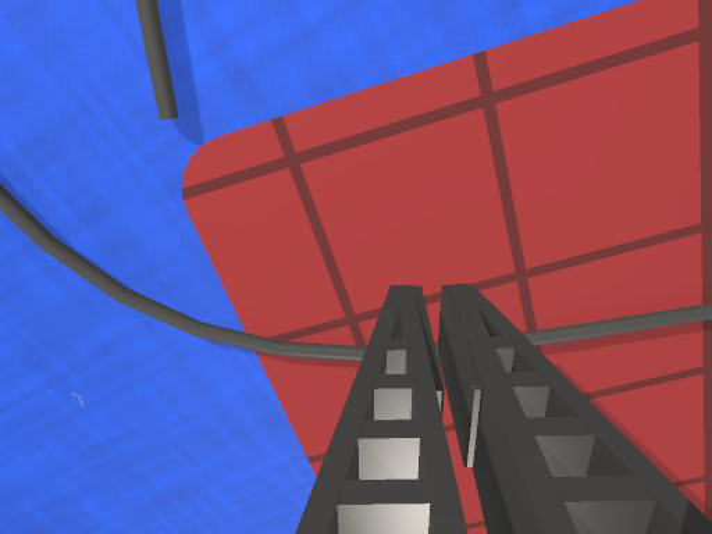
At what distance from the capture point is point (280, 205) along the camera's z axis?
0.394 ft

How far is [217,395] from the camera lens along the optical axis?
146 millimetres

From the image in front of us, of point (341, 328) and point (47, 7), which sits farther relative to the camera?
point (341, 328)

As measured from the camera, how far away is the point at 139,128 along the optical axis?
0.112m

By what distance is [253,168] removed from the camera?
11.6cm

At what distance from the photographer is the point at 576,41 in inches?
4.11

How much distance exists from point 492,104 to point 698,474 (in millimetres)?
132

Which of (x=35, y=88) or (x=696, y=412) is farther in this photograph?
(x=696, y=412)

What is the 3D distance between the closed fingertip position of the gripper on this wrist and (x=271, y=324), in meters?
0.046

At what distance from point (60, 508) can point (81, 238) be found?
0.097 m

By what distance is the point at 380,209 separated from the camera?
120 millimetres

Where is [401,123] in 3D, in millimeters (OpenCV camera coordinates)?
(10, -30, 112)

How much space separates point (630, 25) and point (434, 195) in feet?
0.164

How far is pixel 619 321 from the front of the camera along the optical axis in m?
0.131

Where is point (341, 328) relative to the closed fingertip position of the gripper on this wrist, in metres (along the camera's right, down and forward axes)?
(-0.018, 0.005, 0.029)

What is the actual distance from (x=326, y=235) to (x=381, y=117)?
1.17 inches

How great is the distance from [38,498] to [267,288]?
0.353ft

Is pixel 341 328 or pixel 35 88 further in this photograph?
pixel 341 328

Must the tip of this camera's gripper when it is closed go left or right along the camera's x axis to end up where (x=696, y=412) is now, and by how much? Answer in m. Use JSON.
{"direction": "right", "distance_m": 0.081}

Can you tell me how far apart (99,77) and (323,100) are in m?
0.046

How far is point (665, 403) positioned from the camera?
0.482 ft

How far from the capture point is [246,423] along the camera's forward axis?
150 mm

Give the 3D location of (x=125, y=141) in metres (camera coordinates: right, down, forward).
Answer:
(-0.049, -0.027, 0.114)

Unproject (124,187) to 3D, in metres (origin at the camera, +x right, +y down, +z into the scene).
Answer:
(-0.052, -0.018, 0.118)
